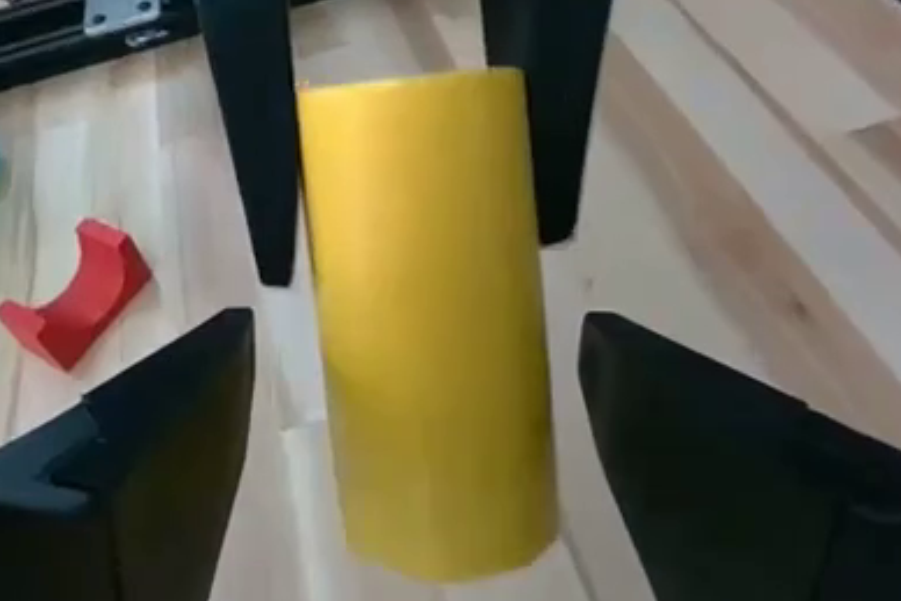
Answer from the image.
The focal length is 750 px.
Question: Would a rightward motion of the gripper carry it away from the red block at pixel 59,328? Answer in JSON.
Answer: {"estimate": true}

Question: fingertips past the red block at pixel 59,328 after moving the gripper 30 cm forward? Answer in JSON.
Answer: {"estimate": true}

